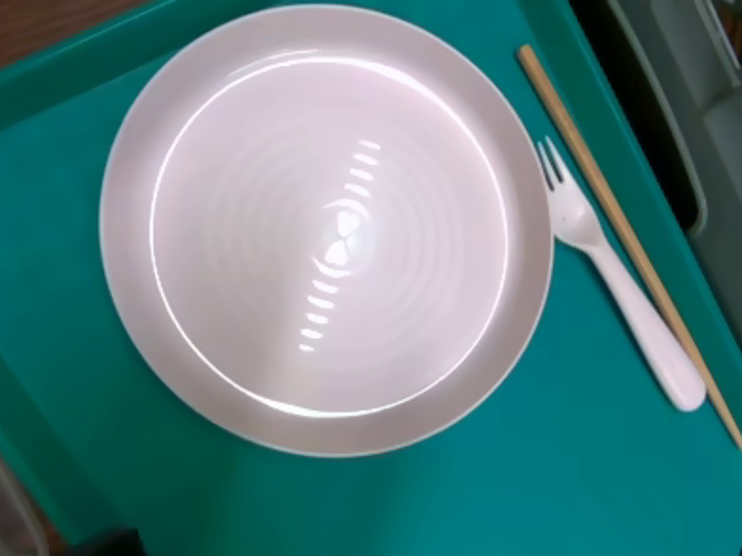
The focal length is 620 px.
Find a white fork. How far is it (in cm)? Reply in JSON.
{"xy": [574, 216], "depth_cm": 29.7}
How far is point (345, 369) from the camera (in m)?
0.27
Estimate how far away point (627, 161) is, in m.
0.30
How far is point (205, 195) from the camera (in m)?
0.25
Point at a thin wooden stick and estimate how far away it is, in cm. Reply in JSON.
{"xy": [536, 72], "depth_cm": 29.1}
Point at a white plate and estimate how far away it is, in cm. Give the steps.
Location: (324, 227)
Endpoints: (101, 230), (549, 230)
Span in pixels = 549 - 101 = 448 px
True span ≈ 18.5 cm
Depth = focal length · true span / span in pixels = 620 · 18.5 / 448 = 25.6 cm
